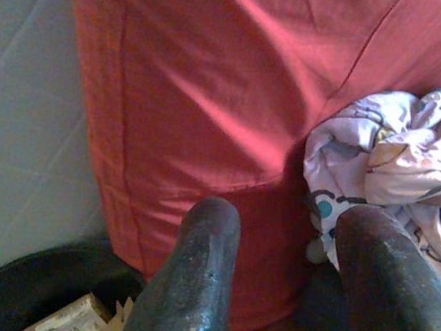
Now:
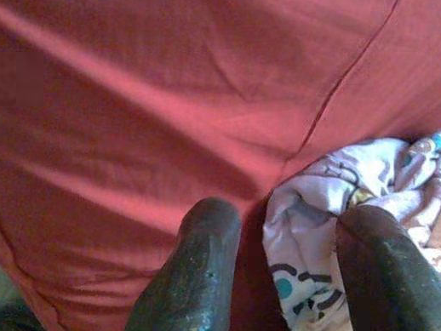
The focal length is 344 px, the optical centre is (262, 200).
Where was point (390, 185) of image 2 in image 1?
[407, 127]
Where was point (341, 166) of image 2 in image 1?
[368, 109]
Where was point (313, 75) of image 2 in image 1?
[364, 13]
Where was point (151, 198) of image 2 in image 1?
[236, 116]
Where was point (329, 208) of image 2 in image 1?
[360, 142]
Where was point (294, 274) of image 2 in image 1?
[333, 197]
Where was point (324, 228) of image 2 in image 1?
[356, 161]
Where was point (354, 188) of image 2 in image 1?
[379, 127]
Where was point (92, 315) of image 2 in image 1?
[166, 234]
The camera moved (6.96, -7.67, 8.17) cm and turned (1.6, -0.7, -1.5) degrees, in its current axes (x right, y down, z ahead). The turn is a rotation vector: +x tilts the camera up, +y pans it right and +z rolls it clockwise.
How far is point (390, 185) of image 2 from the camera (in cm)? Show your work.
In image 1: (407, 127)
Lens distortion: small
Corrected for the turn = (407, 127) rotated by (-1.6, 0.7, 1.5) degrees = (413, 140)
Disparity in y = 140 - 185 = -45 px
Pixels from centre = 140 - 200 = -60 px
Depth = (focal length × move down - pixels from centre × move ahead) / disparity = (344 × (-7.67) - (-60) × 8.17) / (-45) = (-2638.48 - (-490.2)) / (-45) = -2148.28 / (-45) = 47.7 cm
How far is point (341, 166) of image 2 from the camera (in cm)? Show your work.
In image 1: (368, 109)
Lens distortion: small
Corrected for the turn = (368, 109) rotated by (-1.6, 0.7, 1.5) degrees = (374, 122)
Disparity in y = 122 - 166 = -44 px
Pixels from centre = 122 - 200 = -78 px
Depth = (focal length × move down - pixels from centre × move ahead) / disparity = (344 × (-7.67) - (-78) × 8.17) / (-44) = (-2638.48 - (-637.26)) / (-44) = -2001.22 / (-44) = 45.5 cm
